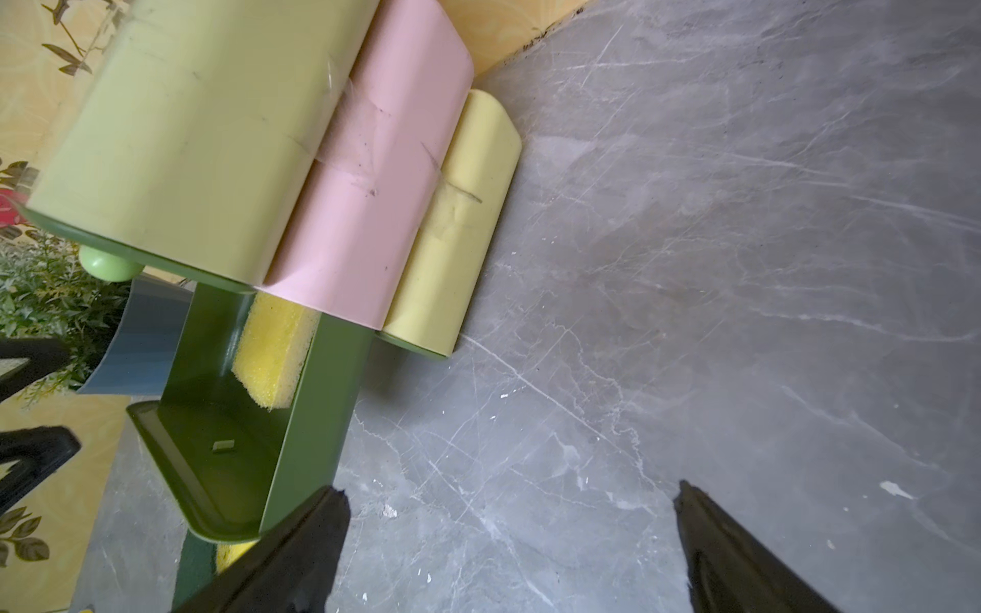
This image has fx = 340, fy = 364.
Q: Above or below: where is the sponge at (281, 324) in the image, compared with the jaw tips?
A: above
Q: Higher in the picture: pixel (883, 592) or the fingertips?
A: the fingertips
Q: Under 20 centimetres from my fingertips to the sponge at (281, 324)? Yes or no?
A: no
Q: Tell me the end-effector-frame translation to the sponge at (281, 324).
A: left by 16.9 centimetres, down by 3.8 centimetres, forward by 16.4 centimetres
